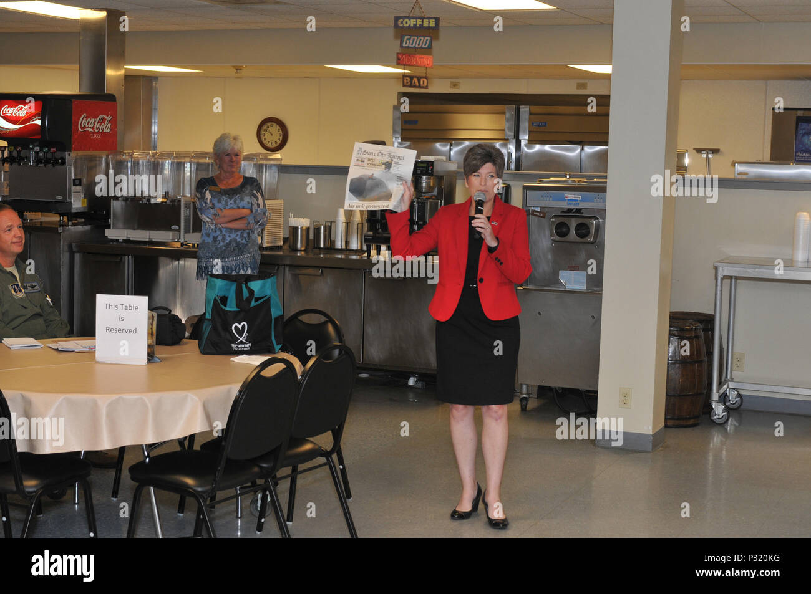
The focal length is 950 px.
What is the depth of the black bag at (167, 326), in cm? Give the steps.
Endpoints: (166, 307), (166, 345)
Actual size ≈ 18.3 cm
Apparent size = 345 - 307 = 38 px
Distance from the camera = focal length * actual size / apparent size = 950 * 18.3 / 38 = 457.5 cm
